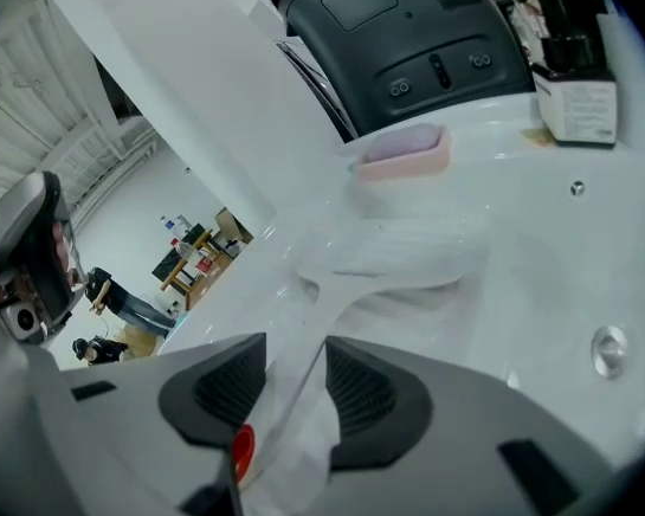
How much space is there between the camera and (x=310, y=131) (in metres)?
0.290

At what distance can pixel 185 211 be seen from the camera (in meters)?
2.801

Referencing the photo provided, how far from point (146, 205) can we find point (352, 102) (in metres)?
3.845

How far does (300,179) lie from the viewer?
0.288m

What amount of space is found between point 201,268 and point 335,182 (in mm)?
678

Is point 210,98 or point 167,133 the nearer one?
point 210,98

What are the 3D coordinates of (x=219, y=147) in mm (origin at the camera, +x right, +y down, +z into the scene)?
(-139, -154, 197)

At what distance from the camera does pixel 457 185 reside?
0.530 feet

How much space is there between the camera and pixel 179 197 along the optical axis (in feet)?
8.783

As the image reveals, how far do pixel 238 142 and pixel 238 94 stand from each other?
86 mm

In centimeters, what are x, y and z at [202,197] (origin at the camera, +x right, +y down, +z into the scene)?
(-235.8, -121.5, 296.9)

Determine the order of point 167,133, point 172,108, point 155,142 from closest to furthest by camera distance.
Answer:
point 172,108 < point 167,133 < point 155,142

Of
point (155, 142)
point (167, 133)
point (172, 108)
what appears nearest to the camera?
point (172, 108)

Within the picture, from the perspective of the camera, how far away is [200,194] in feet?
9.616

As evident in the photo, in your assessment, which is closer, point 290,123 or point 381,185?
point 381,185

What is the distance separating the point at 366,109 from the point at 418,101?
5.63 inches

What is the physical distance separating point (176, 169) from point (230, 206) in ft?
12.173

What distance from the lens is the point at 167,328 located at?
2.203 meters

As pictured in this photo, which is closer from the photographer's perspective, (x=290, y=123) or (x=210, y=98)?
(x=210, y=98)

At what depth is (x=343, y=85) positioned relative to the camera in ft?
1.240

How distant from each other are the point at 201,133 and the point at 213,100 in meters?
0.051

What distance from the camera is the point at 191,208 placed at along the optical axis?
2.865 meters

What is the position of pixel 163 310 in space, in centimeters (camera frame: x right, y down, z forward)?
(-320.0, 113.0, 276.6)
